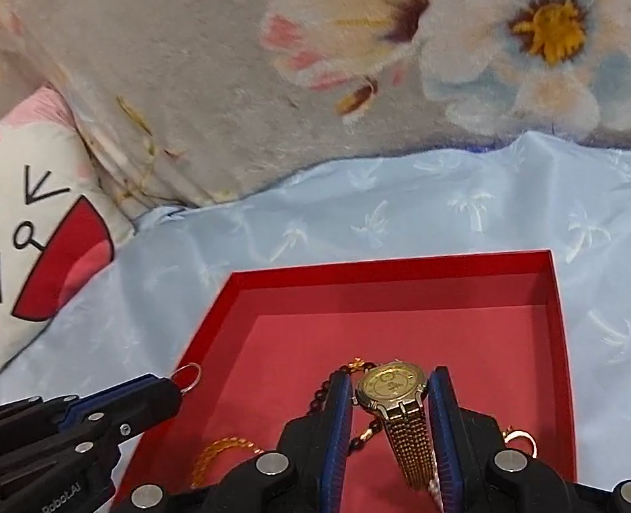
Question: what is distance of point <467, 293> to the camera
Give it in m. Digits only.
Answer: 0.270

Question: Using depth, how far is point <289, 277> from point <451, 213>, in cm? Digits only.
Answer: 14.2

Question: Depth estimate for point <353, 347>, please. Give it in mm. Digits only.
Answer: 291

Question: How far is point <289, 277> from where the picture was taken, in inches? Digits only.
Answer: 12.4

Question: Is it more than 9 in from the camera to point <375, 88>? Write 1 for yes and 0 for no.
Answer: 1

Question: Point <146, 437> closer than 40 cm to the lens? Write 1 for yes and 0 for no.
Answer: 1

